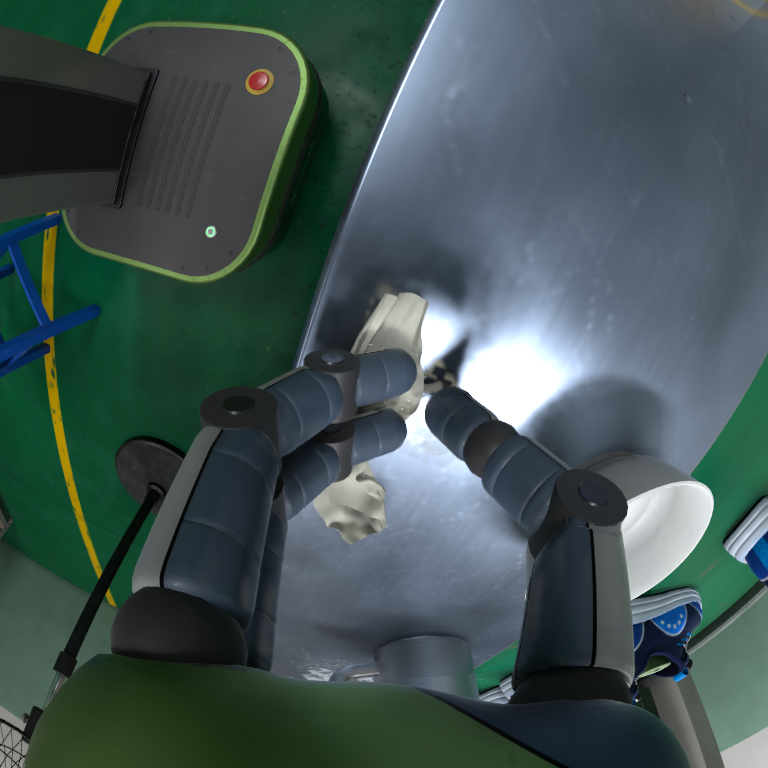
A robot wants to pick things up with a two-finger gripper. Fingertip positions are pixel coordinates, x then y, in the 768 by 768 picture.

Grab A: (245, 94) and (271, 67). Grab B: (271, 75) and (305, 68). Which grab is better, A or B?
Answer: A

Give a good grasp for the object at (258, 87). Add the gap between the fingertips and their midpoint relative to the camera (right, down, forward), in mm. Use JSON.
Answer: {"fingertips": [[245, 93], [272, 68]], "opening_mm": 58, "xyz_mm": [-198, -479, 433]}

